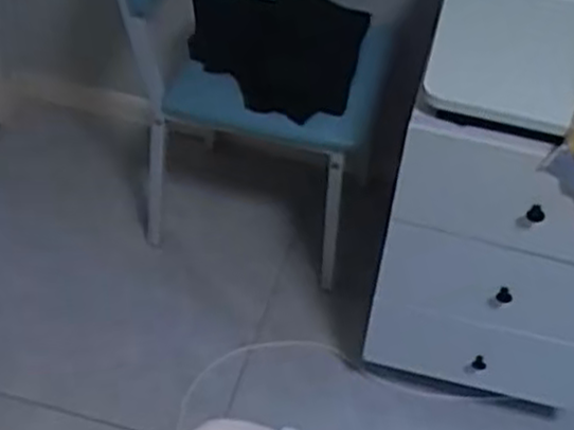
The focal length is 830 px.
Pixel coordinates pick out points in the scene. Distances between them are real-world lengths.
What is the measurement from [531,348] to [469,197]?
0.352 metres

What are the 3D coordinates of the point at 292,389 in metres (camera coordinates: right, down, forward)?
(0.012, 0.337, 1.619)

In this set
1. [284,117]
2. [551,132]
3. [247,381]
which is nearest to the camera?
[551,132]

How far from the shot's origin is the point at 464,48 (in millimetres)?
1365

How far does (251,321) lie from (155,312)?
0.212 m

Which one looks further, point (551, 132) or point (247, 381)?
point (247, 381)

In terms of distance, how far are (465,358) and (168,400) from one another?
586 millimetres

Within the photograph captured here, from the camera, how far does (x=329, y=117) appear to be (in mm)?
1521

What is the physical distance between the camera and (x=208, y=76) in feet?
5.077

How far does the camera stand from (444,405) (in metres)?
1.564

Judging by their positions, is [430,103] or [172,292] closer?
[430,103]

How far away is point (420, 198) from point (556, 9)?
408mm

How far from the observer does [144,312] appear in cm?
177.3

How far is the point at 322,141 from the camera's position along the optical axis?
1506mm

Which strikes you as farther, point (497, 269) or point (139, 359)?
point (139, 359)

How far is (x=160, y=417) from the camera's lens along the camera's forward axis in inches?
63.17

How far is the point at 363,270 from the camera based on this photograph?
1662mm

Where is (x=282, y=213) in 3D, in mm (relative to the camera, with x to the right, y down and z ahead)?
(-10, -4, 1818)

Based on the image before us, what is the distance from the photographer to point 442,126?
1094 mm

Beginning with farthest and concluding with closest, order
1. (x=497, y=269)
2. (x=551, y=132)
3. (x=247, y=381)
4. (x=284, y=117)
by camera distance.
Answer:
(x=247, y=381), (x=284, y=117), (x=497, y=269), (x=551, y=132)

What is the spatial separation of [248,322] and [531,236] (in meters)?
0.707

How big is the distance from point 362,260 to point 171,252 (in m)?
0.438

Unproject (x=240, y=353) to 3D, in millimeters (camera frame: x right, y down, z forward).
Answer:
(-91, 277, 1679)
